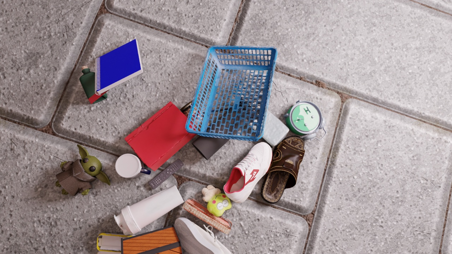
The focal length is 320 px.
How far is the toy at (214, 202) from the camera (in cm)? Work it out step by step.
Opposite edges: (203, 187), (223, 213)
Actual size parallel to the image plane ≈ 11.3 cm
Size in pixels = √((223 − 203)² + (213 − 187)²) = 33 px
Distance = focal length × actual size ÷ size in pixels = 320 × 11.3 ÷ 33 = 109.6 cm
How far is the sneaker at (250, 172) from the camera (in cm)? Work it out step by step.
Opposite edges: (269, 145), (229, 198)
Actual size parallel to the image plane ≈ 23.1 cm
Size in pixels = √((269 − 229)² + (198 − 145)²) = 66 px
Distance = focal length × actual size ÷ size in pixels = 320 × 23.1 ÷ 66 = 112.0 cm
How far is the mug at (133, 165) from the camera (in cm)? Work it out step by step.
Opposite edges: (116, 171), (150, 171)
Actual size parallel to the image plane ≈ 11.8 cm
Size in pixels = 150 − 116 = 34 px
Distance = focal length × actual size ÷ size in pixels = 320 × 11.8 ÷ 34 = 111.1 cm
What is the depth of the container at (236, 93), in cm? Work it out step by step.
Opposite edges: (239, 46), (222, 138)
Actual size parallel to the image plane ≈ 32.3 cm
Size in pixels = √((239 − 222)² + (138 − 46)²) = 94 px
Distance = focal length × actual size ÷ size in pixels = 320 × 32.3 ÷ 94 = 110.0 cm
